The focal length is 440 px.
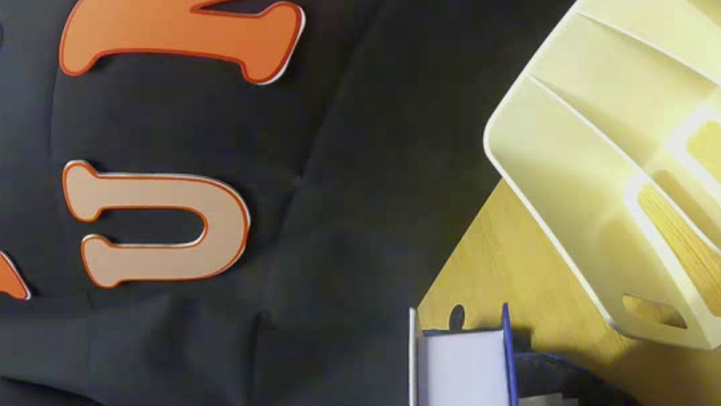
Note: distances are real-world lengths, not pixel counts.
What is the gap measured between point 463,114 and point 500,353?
0.517m

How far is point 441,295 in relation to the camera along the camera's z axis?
0.783m

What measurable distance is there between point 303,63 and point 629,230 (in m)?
0.424

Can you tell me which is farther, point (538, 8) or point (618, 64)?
point (538, 8)

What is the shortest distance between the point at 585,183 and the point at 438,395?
0.340m

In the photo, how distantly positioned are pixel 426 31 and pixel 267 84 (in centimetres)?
20.1

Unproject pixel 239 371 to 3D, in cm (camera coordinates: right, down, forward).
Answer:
(-27.6, 38.9, 84.1)

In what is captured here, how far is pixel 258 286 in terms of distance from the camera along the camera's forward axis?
2.564 feet

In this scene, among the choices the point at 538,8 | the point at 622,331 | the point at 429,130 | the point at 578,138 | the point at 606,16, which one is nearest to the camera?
the point at 622,331

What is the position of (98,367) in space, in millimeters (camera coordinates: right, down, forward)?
(-607, 344, 766)

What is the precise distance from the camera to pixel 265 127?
56.0cm

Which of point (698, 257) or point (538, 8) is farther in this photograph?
point (538, 8)

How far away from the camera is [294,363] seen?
858 mm

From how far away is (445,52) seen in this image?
519 mm

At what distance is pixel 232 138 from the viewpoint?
563 mm

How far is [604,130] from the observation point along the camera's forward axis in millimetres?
354

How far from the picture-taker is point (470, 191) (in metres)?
0.701

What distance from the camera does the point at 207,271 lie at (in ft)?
2.439

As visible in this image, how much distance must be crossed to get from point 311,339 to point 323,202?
36.8 cm

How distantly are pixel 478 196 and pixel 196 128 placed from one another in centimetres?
46.2

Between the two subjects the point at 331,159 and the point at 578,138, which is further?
the point at 331,159

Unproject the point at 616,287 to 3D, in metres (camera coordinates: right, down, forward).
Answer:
(0.177, 0.059, 0.256)

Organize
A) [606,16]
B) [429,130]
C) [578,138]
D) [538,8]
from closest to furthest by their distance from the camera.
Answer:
[606,16] < [578,138] < [538,8] < [429,130]
